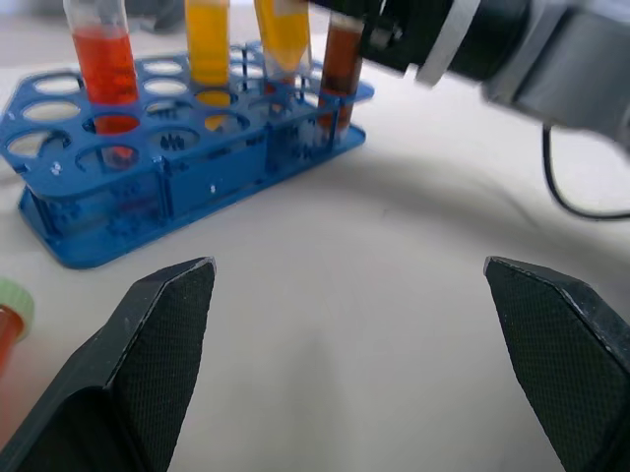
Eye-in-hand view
The spot at pixel (264,188) and the dark brown tube at (339,73) sit about 10.2 cm from each other.
The Euclidean distance from the spot at pixel (375,161) to the spot at pixel (255,123) measures 11.3 cm.
From the lens, the dark brown tube at (339,73) is about 28.0 cm away.
